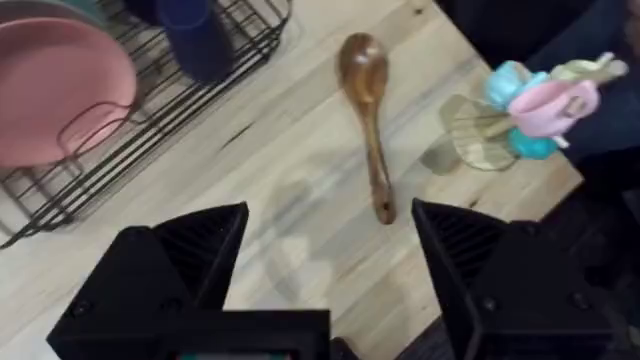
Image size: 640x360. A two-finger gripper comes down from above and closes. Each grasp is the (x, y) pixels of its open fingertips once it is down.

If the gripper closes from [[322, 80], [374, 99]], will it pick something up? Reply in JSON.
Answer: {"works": false, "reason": "finger_hits_object"}

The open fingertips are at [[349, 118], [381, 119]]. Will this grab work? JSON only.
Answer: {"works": true}

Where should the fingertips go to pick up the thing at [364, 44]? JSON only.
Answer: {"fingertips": [[354, 135], [383, 129]]}

